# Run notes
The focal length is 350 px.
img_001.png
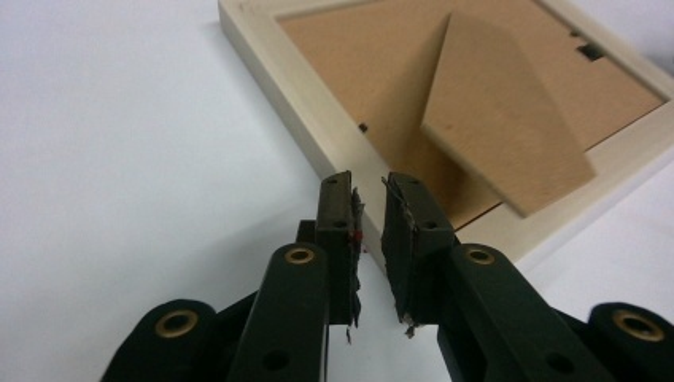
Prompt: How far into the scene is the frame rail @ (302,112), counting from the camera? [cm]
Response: 16.3 cm

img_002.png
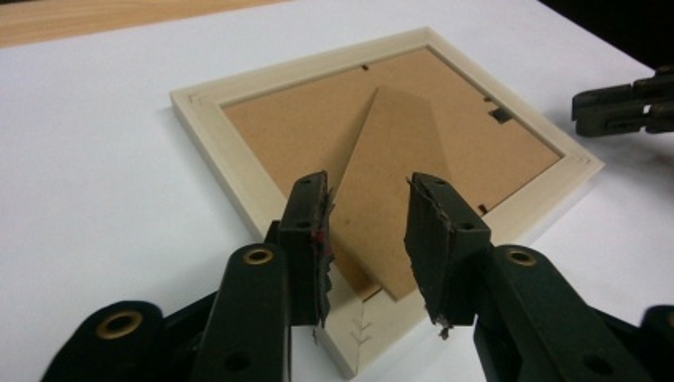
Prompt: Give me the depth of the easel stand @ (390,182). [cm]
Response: 16.7 cm

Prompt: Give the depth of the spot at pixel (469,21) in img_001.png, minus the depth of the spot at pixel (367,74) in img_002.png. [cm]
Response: -6.2 cm

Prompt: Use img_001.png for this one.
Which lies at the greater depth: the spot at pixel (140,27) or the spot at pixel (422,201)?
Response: the spot at pixel (140,27)

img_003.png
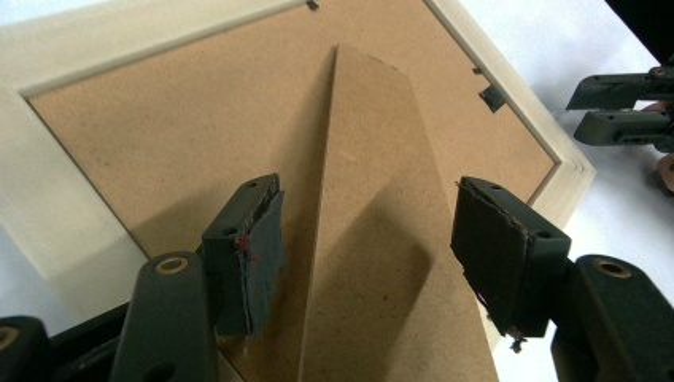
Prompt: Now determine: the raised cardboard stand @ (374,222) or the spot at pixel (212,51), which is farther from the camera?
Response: the spot at pixel (212,51)

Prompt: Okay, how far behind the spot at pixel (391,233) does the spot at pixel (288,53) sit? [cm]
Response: 6.1 cm

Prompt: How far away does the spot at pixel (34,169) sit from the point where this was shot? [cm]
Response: 10.1 cm

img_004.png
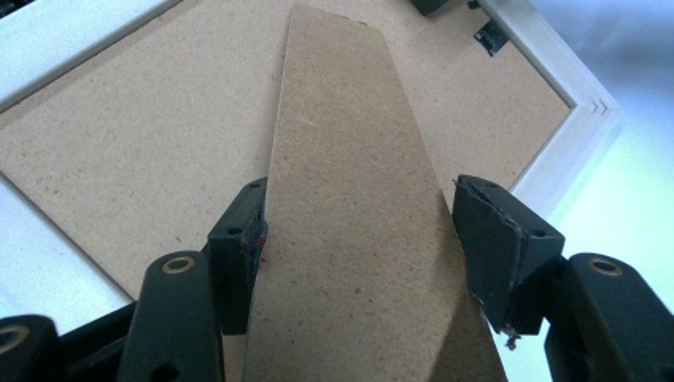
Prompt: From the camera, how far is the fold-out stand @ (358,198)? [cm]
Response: 9.5 cm

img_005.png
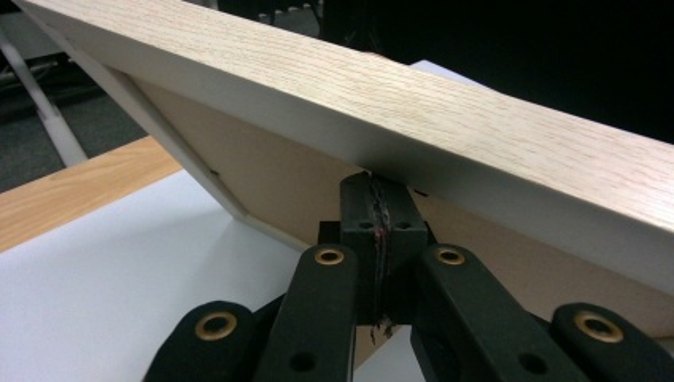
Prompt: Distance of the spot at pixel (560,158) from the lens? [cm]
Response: 8.7 cm

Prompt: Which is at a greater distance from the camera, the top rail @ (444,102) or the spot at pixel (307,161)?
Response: the spot at pixel (307,161)

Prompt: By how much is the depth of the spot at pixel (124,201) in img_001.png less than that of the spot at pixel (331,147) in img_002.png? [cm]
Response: 8.1 cm

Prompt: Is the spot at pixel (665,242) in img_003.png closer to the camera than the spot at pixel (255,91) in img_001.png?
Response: nope

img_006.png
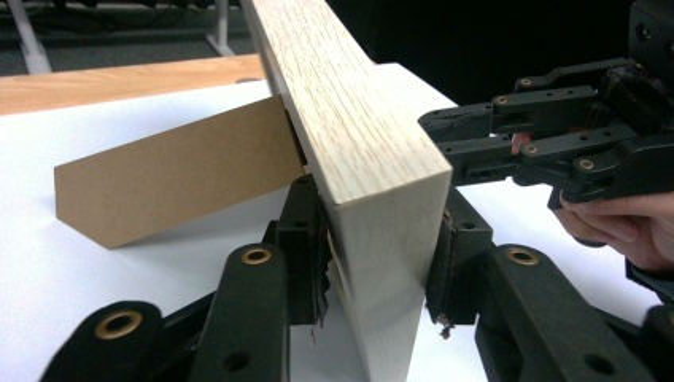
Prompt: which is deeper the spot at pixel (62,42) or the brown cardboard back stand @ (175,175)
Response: the spot at pixel (62,42)

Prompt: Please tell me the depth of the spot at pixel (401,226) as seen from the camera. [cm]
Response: 6.9 cm

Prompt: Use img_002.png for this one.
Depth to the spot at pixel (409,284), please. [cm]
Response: 10.1 cm

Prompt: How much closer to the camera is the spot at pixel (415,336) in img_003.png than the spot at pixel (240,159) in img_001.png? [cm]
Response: 8.5 cm

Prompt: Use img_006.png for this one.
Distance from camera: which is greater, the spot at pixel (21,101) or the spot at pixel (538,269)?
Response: the spot at pixel (21,101)

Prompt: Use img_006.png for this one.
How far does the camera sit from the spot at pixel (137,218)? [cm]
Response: 21.7 cm

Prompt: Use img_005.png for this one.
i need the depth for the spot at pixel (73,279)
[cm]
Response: 24.2 cm

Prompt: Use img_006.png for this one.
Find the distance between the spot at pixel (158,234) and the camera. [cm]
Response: 24.6 cm

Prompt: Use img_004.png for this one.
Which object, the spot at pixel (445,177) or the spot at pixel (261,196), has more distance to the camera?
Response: the spot at pixel (445,177)

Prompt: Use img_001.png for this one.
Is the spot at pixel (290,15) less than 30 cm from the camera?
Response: yep

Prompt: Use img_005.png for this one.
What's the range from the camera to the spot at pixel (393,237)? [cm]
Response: 7.8 cm

